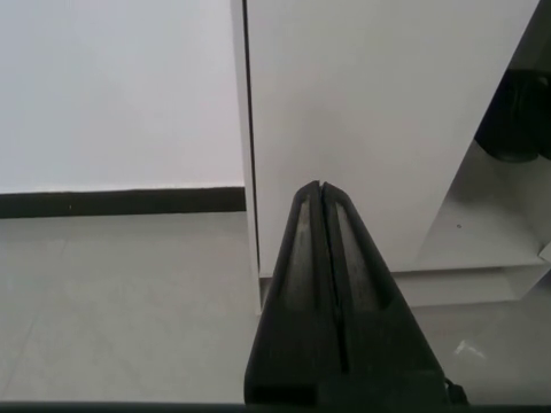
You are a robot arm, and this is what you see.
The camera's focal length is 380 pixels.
camera to pixel (x=388, y=95) longer than camera to pixel (x=53, y=373)? Yes or no? No.
When you look at this picture and think about how far things are from the camera, which would you say is nearer, pixel (x=74, y=265) or pixel (x=429, y=125)? Pixel (x=429, y=125).
From where the camera sits, does pixel (x=43, y=48) lie nearer than pixel (x=85, y=252)? Yes or no? Yes.
Pixel (x=140, y=44) is how far from the camera? Use cm. About 61.5 centimetres.
